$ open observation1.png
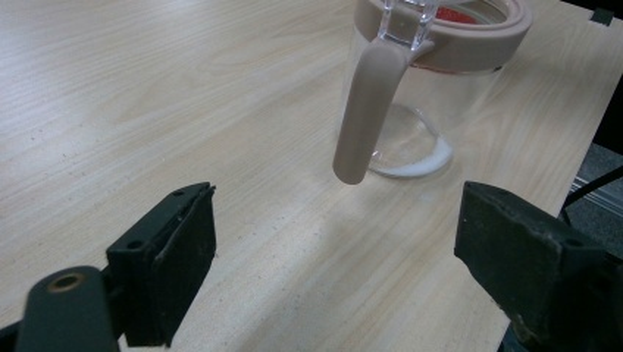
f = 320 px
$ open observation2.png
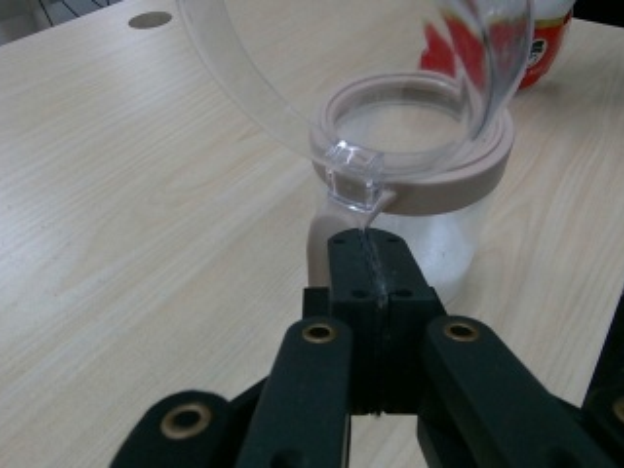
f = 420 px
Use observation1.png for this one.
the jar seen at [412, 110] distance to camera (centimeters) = 16.2
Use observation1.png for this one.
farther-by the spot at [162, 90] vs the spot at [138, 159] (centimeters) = 4.2
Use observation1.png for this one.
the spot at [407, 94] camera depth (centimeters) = 15.5
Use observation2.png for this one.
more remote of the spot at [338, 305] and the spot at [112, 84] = spot at [112, 84]
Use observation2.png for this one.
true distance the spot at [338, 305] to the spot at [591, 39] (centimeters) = 47.1
